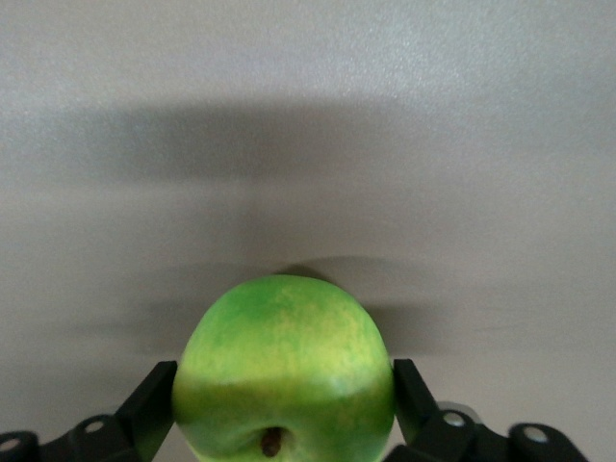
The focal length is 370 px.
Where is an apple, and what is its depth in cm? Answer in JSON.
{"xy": [285, 374], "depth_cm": 11.1}
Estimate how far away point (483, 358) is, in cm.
17.6
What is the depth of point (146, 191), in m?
0.157
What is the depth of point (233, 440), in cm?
11.7
